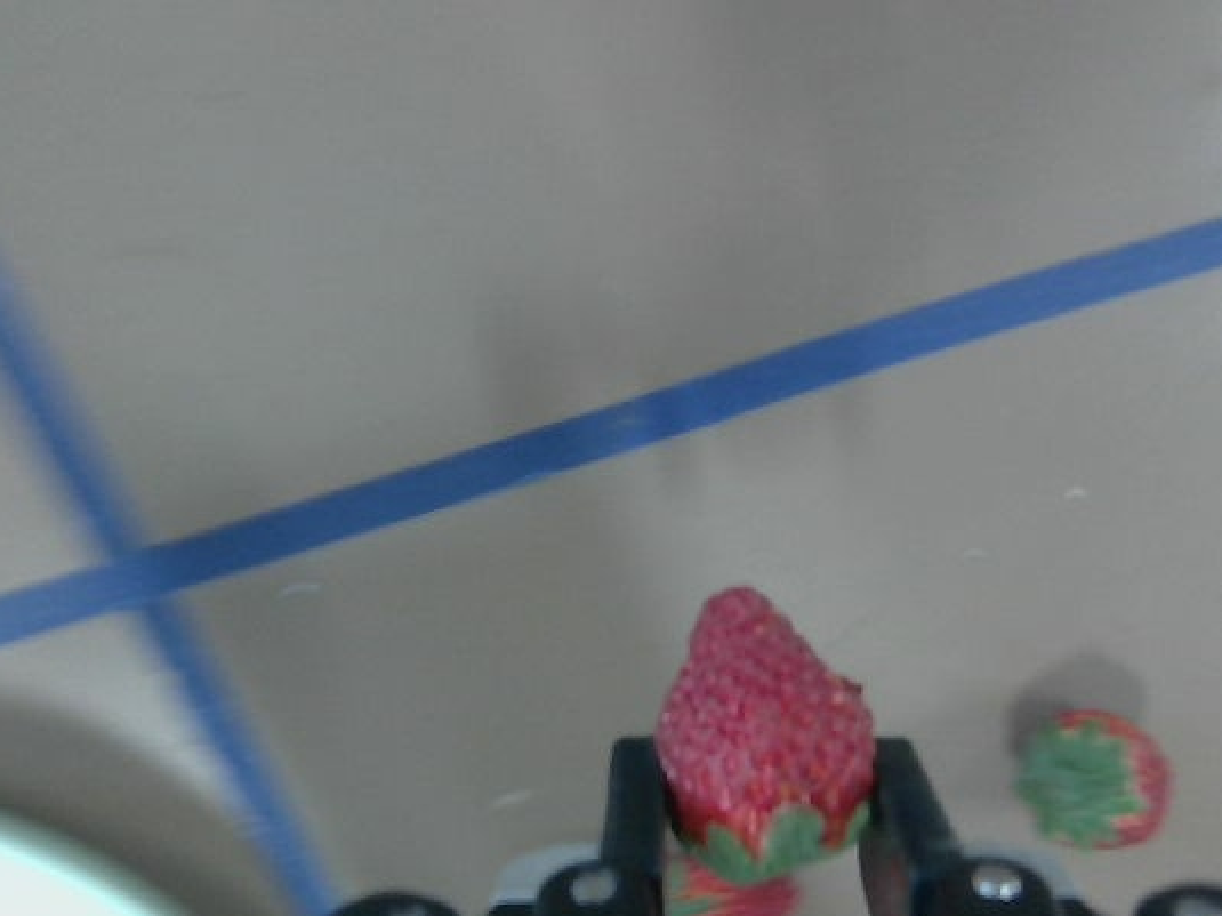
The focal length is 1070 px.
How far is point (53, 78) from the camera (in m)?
0.172
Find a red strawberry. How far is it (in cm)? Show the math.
Pixel: (766, 736)
Edge pixels: (727, 590), (798, 866)
Span in the image = √((798 - 727)² + (866 - 590)²) = 285 px
Physical span ≈ 3.8 cm
Distance = focal length × physical span / span in the image = 1070 × 3.8 / 285 = 14.3 cm
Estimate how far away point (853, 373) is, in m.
0.211
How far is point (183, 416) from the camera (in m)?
0.195
